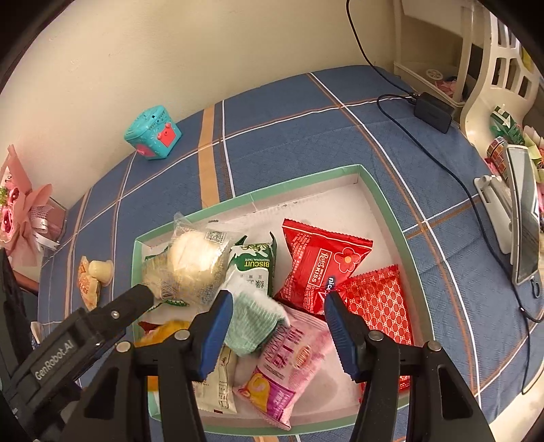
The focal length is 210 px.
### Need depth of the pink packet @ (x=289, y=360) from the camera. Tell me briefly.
13.6 centimetres, roughly.

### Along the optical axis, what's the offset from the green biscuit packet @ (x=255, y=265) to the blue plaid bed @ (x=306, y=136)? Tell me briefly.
Something like 8.0 centimetres.

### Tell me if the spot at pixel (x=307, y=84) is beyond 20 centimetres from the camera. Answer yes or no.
yes

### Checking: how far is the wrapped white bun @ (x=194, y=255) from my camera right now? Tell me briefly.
Maybe 17.9 centimetres.

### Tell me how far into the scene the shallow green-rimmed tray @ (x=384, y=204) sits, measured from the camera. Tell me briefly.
Maybe 17.6 centimetres.

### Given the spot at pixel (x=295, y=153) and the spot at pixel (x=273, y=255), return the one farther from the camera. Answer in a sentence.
The spot at pixel (x=295, y=153) is further away.

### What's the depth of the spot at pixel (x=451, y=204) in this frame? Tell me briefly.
Depth: 18.1 centimetres.

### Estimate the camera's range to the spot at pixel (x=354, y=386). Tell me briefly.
About 14.4 centimetres from the camera.

